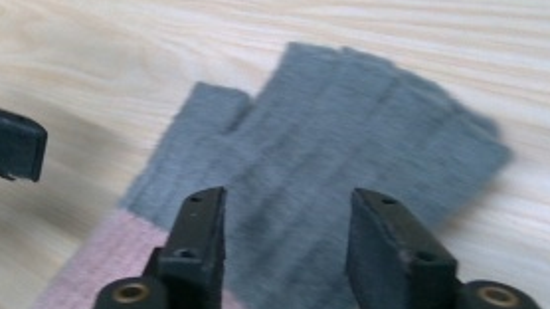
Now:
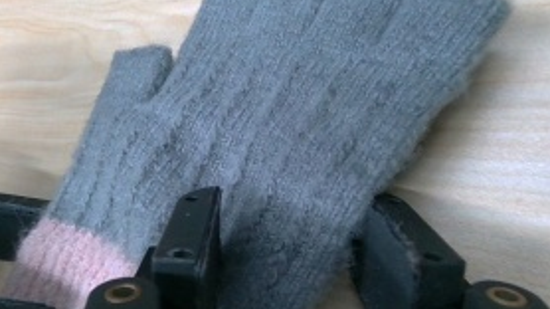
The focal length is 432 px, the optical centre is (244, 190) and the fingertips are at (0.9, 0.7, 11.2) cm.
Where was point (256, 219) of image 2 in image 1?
[309, 256]
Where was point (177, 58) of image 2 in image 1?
[253, 106]
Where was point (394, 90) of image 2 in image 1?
[429, 190]
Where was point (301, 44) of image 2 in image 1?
[363, 132]
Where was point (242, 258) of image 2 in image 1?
[293, 281]
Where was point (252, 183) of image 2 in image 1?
[309, 227]
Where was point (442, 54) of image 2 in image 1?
[465, 175]
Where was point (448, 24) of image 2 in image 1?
[472, 156]
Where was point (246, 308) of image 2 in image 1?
out of view
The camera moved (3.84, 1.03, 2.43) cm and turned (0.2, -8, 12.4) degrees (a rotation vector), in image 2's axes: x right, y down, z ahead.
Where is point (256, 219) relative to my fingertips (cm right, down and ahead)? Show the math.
Same point in image 1: (309, 256)
Lens distortion: small
Without the rotation = (309, 256) rotated by (-0.2, 8, -12.4) degrees = (385, 237)
Disparity in x = 385 - 256 = 129 px
Pixels from centre = 385 - 244 = 141 px
Depth = (focal length × move right - pixels from centre × move ahead) / disparity = (432 × 3.84 - 141 × 2.43) / 129 = (1658.88 - 342.63) / 129 = 1316.25 / 129 = 10.2 cm
Right of the camera = (x - centre x) × depth / focal length = (256 - 244) × 10.2 / 432 = 0.3 cm
Down from the camera = (y - centre y) × depth / focal length = (219 - 190) × 10.2 / 432 = 0.7 cm
Offset = (right, down, depth) - fingertips = (0.3, 0.7, 10.2) - (0.9, 0.7, 11.2) = (-0.6, 0.0, -1.0) cm
Between the fingers? yes
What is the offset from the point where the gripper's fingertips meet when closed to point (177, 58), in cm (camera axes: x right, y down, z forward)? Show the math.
Same point in image 1: (253, 106)
Lens distortion: small
Without the rotation = (253, 106) rotated by (-0.2, 8, -12.4) degrees = (295, 100)
Disparity in x = 295 - 177 = 118 px
Pixels from centre = 295 - 244 = 51 px
Depth = (focal length × move right - pixels from centre × move ahead) / disparity = (432 × 3.84 - 51 × 2.43) / 118 = (1658.88 - 123.93) / 118 = 1534.95 / 118 = 13.0 cm
Right of the camera = (x - centre x) × depth / focal length = (177 - 244) × 13.0 / 432 = -2.0 cm
Down from the camera = (y - centre y) × depth / focal length = (58 - 190) × 13.0 / 432 = -4.0 cm
Offset = (right, down, depth) - fingertips = (-2.0, -4.0, 13.0) - (0.9, 0.7, 11.2) = (-2.9, -4.7, 1.8) cm
Between the fingers? no
